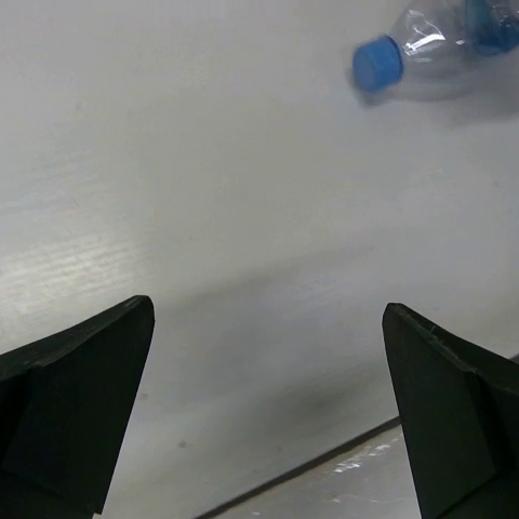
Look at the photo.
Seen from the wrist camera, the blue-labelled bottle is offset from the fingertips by thirteen centimetres right.
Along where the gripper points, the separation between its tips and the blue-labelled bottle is twenty-seven centimetres.
